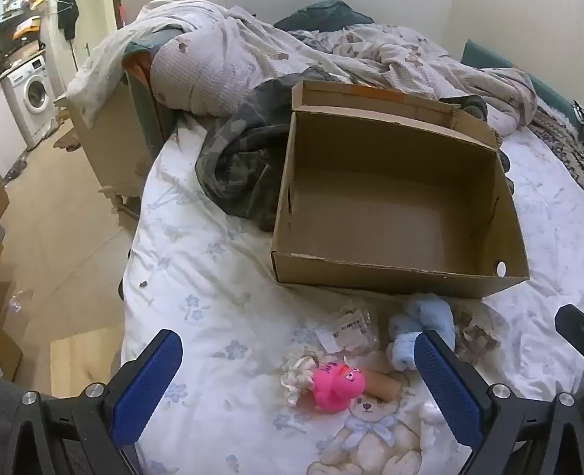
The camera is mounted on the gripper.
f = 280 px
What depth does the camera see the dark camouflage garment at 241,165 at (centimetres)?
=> Depth: 37.3 cm.
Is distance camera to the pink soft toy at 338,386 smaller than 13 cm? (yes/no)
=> No.
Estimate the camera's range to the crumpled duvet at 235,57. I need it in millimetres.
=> It's roughly 496 mm from the lens.
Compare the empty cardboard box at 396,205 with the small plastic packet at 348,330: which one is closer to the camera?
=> Pretty sure it's the small plastic packet.
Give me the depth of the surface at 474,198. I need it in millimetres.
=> About 347 mm from the camera.
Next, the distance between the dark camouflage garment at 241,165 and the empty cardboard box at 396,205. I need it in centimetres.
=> It comes to 22.3 cm.
